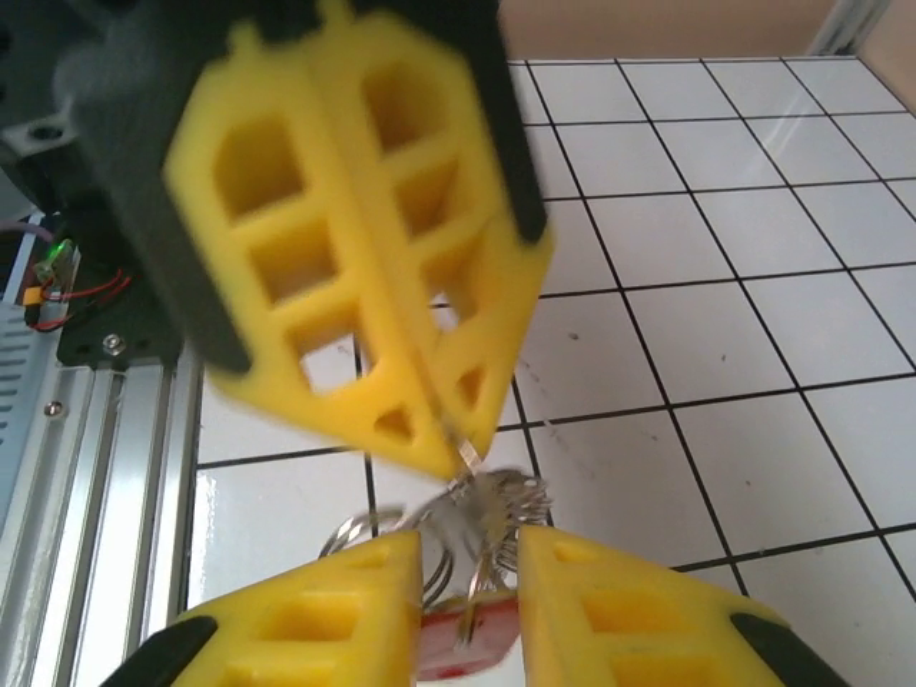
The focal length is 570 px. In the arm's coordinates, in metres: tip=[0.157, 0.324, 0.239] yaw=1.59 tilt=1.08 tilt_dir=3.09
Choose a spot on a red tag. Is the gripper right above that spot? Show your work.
Red tag: at (447, 659)
Spot straight below the gripper: (464, 570)
Gap right in the image: about -0.002 m
Gap up in the image: about -0.013 m
Image right, in the arm's axes = (cos(yaw), sin(yaw)) = (cos(1.59), sin(1.59)) = (-0.019, 1.000)
Image up, in the arm's axes = (-sin(yaw), cos(yaw)) = (-1.000, -0.019)
Move = gap right * image right + gap up * image up = -0.002 * (-0.019, 1.000) + (-0.013) * (-1.000, -0.019) = (0.013, -0.002) m
Goal = tip + move = (0.157, 0.324) + (0.013, -0.002) = (0.170, 0.322) m
Length of the move = sqrt(0.013^2 + (-0.002)^2) = 0.013 m
Lined up (within 0.02 m)? 0.013 < 0.02, so yes
